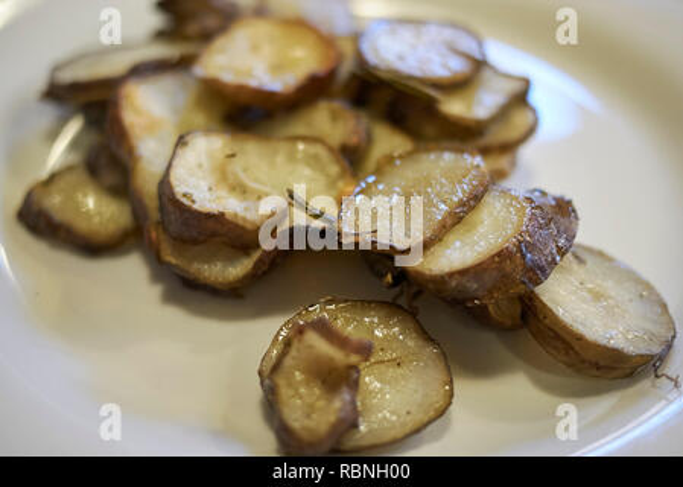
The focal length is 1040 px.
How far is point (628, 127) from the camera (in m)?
0.28
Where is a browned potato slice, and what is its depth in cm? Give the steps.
Pixel: (149, 160)
Opposite edges: (142, 76), (213, 288)
Size in the image = √((213 - 142)² + (288 - 76)²) = 224 px
Physical size ≈ 5.2 cm
Depth = focal length × physical size / size in the image = 1040 × 5.2 / 224 = 24.1 cm
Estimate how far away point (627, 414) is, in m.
0.21
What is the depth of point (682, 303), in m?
0.23
